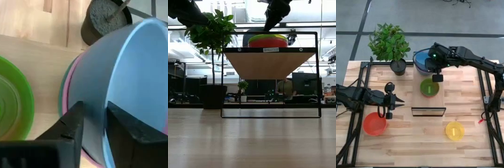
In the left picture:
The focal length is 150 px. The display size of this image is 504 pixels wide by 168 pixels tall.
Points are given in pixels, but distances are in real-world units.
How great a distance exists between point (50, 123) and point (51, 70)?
0.082 m

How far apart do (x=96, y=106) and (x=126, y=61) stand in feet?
0.341

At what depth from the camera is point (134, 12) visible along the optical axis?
163.0cm

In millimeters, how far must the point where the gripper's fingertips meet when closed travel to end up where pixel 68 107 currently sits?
34

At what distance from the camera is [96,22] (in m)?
0.356

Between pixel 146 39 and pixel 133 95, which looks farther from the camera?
pixel 133 95

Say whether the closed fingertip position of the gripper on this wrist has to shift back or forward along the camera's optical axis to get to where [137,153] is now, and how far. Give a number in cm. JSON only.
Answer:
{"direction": "back", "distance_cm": 5.0}

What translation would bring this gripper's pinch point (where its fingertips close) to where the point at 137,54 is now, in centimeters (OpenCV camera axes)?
(5.3, -5.3, 6.9)

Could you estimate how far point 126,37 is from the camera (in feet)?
0.327

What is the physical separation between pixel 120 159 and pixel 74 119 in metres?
0.031

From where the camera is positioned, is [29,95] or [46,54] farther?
[46,54]

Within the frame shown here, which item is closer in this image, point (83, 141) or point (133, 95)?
point (83, 141)

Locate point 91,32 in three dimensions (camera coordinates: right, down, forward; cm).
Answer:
(1.7, -12.4, 36.5)

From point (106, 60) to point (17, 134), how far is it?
0.464ft

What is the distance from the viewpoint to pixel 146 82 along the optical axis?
0.633ft

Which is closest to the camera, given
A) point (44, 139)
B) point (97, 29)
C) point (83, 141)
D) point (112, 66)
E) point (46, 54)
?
point (44, 139)

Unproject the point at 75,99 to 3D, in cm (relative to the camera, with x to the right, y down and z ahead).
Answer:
(-0.7, 1.2, 12.1)

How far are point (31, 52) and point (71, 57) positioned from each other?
6.5 cm

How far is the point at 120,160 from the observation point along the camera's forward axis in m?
0.077

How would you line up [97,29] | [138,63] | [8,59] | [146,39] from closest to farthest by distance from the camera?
[146,39], [138,63], [8,59], [97,29]

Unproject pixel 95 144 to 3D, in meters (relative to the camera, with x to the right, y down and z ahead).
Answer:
(0.008, 0.042, 0.105)

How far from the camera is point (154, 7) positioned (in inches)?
70.09

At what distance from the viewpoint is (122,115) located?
0.082 m

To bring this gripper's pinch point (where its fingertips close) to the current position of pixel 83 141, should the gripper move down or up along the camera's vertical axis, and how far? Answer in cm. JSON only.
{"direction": "down", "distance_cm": 2.6}

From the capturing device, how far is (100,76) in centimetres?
10.1

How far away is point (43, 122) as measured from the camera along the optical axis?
226 millimetres

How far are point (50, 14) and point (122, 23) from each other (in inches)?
7.54
